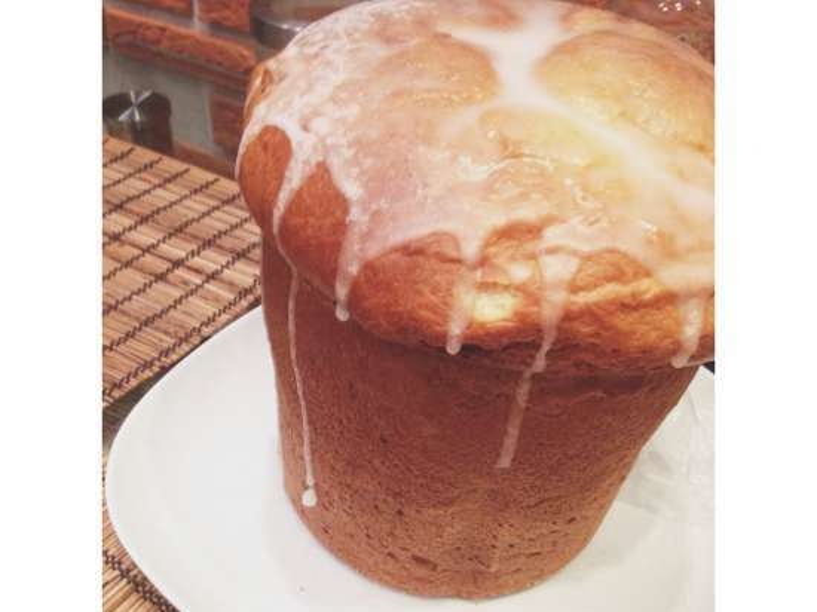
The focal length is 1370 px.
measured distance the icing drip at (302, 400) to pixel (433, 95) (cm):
10
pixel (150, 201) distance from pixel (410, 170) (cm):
25
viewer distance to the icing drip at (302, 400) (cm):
41
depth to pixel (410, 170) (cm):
35
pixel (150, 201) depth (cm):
58
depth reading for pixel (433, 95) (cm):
37
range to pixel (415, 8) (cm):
40
